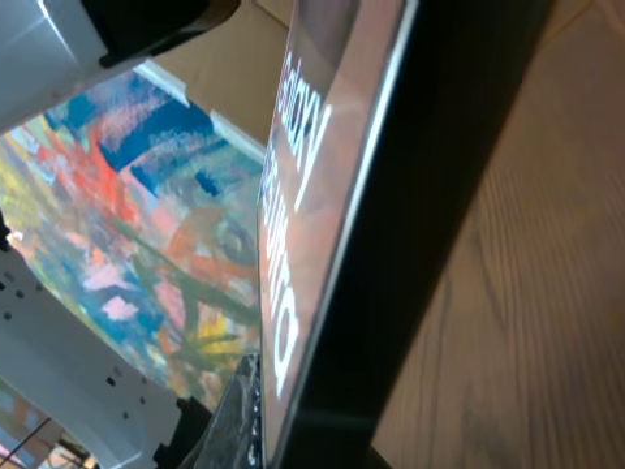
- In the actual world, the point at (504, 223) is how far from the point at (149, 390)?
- Approximately 35.3 centimeters
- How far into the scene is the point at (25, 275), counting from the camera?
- Approximately 27.5 centimeters
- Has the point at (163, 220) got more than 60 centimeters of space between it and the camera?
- Yep
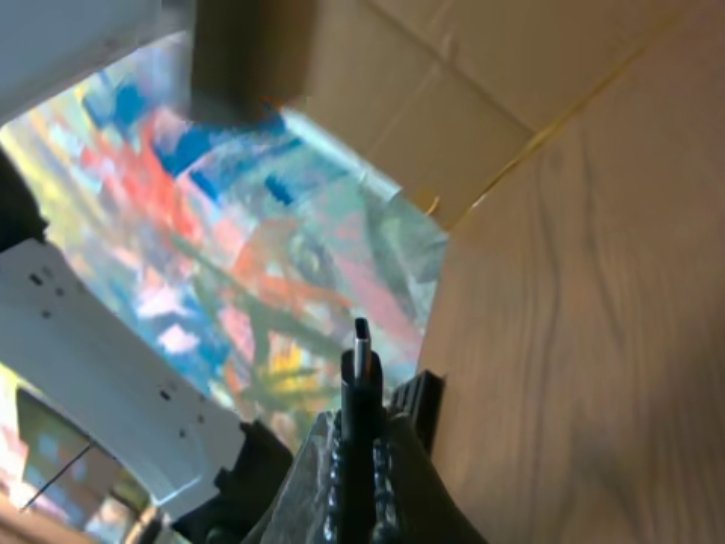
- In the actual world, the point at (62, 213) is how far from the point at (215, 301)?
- Approximately 43.7 centimeters
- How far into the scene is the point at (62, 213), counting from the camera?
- Approximately 117.5 centimeters
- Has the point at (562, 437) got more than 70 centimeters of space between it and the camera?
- Nope
